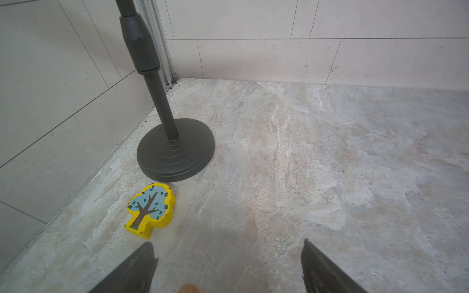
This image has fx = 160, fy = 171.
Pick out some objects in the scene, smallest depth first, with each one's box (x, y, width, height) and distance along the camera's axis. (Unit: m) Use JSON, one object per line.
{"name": "yellow tree toy block", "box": [124, 183, 52, 57], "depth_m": 0.179}
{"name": "black round base stand", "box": [137, 118, 78, 64], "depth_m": 0.222}

